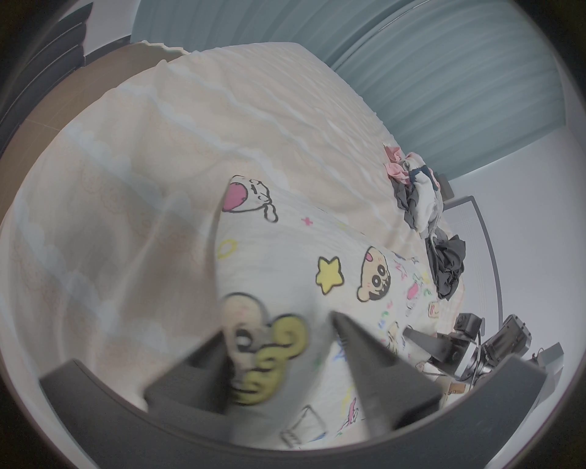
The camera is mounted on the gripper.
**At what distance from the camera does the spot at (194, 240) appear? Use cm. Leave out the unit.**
8.9

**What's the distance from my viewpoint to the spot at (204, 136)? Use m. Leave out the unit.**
0.115

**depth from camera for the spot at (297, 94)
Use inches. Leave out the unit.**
9.6

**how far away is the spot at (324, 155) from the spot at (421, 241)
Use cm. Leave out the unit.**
47.0

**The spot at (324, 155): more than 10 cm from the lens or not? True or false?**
True

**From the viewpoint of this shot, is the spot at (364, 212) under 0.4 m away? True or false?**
True

